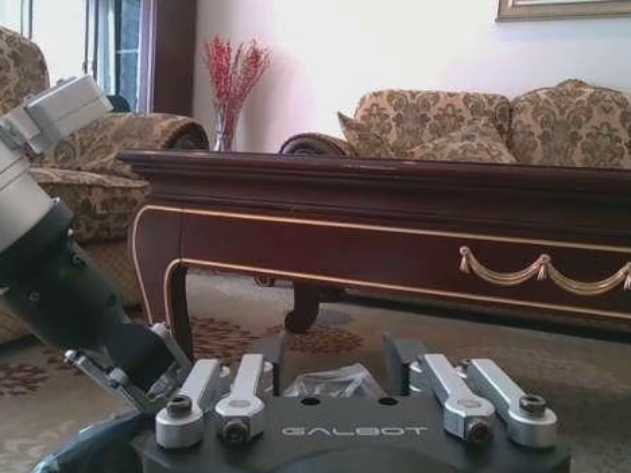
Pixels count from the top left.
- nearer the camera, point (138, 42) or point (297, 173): point (297, 173)
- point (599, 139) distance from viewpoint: 2.29 meters
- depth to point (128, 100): 3.12 meters
